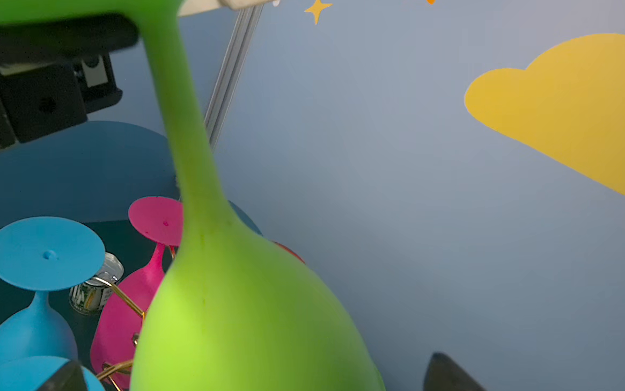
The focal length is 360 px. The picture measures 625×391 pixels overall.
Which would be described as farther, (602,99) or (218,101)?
(218,101)

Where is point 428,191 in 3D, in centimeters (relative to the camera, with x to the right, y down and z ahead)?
(15.8, -0.8, 55.4)

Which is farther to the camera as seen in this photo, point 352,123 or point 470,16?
point 352,123

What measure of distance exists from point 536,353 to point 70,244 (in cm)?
51.5

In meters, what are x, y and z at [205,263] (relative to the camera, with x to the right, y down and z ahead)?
(-0.027, 0.016, 0.087)

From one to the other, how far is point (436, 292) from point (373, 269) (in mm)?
96

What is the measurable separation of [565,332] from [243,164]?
0.582m

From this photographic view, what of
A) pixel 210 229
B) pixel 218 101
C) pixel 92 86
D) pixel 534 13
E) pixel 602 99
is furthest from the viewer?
pixel 218 101

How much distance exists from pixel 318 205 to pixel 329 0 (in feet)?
1.133

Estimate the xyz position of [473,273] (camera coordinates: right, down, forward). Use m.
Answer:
(0.201, 0.092, 0.525)

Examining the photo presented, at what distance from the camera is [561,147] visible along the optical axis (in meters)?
0.463

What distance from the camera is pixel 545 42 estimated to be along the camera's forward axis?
0.465m

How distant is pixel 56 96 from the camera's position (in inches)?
4.75

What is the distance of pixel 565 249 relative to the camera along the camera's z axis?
46.7cm

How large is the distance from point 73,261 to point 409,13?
537 mm

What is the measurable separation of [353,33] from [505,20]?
218 mm

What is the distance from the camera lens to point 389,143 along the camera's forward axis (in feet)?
1.921

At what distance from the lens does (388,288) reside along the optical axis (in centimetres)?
59.9

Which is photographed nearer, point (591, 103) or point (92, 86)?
point (92, 86)

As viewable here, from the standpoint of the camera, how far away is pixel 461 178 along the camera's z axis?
52.8cm

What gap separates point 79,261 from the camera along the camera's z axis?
0.795ft

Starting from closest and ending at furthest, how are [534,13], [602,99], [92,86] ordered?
[92,86], [602,99], [534,13]

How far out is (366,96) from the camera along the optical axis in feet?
1.988
